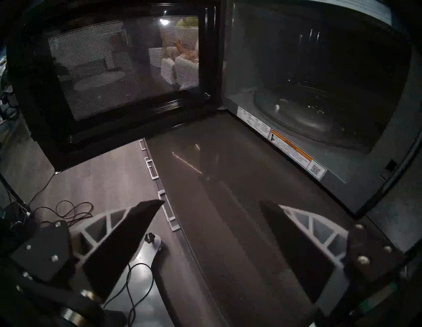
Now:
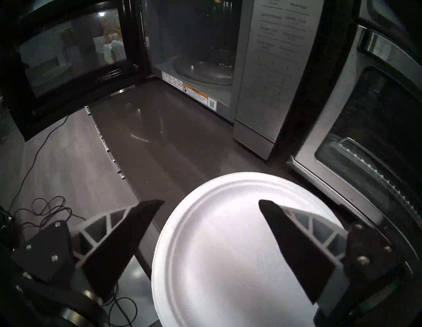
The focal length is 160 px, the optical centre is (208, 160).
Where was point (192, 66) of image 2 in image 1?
[277, 106]
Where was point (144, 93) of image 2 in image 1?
[215, 131]
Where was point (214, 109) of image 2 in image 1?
[317, 176]
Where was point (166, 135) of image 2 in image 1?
[256, 209]
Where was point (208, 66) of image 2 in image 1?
[296, 107]
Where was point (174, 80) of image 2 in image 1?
[257, 122]
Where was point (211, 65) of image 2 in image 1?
[300, 107]
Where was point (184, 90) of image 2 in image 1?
[270, 137]
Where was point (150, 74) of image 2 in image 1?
[220, 106]
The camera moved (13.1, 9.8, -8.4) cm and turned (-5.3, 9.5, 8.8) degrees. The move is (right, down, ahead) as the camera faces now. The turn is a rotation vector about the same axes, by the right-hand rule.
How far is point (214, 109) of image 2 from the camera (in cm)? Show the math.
Same point in image 1: (317, 176)
Lens distortion: too large to triangulate
Depth ≈ 37.5 cm
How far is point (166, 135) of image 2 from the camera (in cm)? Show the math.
Same point in image 1: (256, 209)
Lens distortion: small
With the camera's turn undone = (256, 209) rotated by (5.3, -9.5, -8.8) degrees = (233, 186)
Shift in x = 233 − 166 = 67 px
Pixels from centre = 233 − 208 = 25 px
Depth = (focal length × move right − pixels from centre × move ahead) / shift = (160 × 13.1 − 25 × (-8.4)) / 67 = (2096 − (-210)) / 67 = 2306 / 67 = 34.4 cm
